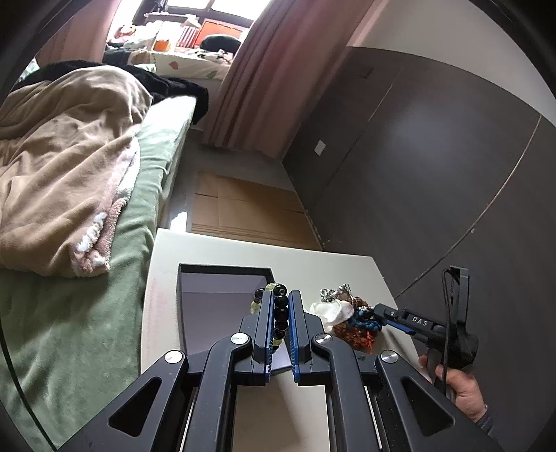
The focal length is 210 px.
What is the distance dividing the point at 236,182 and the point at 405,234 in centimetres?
98.3

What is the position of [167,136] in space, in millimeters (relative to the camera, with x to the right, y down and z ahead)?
(-313, -294, 485)

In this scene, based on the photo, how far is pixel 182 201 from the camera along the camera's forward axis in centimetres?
96.4

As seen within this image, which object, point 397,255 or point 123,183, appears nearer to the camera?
point 123,183

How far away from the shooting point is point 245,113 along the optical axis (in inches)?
50.35

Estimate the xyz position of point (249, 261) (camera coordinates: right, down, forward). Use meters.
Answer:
(-0.045, 0.029, 0.312)

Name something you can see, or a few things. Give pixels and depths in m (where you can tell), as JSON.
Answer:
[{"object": "beaded bracelet", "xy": [280, 313]}, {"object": "box", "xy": [222, 296], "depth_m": 0.251}]

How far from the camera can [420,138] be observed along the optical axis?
0.654 metres

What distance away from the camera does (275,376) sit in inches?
8.27

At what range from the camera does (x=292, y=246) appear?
107.3 cm

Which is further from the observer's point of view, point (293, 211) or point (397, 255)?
point (293, 211)

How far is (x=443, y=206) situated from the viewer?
22.75 inches

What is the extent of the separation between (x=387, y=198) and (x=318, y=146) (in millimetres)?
682

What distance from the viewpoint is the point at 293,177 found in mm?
1539

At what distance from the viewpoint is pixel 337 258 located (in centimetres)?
40.6

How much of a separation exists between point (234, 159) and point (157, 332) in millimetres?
1454

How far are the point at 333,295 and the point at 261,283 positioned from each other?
0.427 feet

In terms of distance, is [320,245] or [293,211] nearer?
[320,245]
